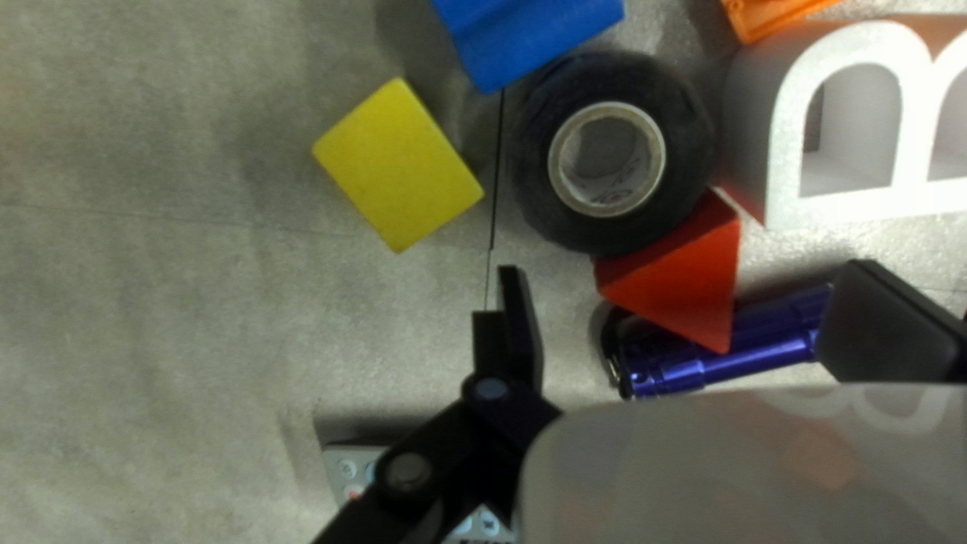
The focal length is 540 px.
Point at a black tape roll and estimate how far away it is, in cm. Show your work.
Pixel: (688, 150)
Edge pixels: (582, 252), (639, 53)
Size in the image = √((639 - 582)² + (252 - 53)²) = 207 px
Physical size ≈ 5.5 cm
Depth = focal length · physical size / size in the image = 540 · 5.5 / 207 = 14.3 cm
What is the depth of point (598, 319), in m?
0.201
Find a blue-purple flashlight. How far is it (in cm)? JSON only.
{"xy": [755, 343], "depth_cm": 17.8}
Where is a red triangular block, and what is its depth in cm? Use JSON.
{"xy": [685, 276], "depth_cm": 14.9}
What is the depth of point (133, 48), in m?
0.174
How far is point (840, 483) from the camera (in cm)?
6.8
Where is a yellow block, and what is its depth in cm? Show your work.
Pixel: (398, 167)
Edge pixels: (353, 109), (443, 225)
Size in the image = √((443 - 353)² + (225 - 109)²) = 147 px
Physical size ≈ 4.0 cm
Depth = focal length · physical size / size in the image = 540 · 4.0 / 147 = 14.7 cm
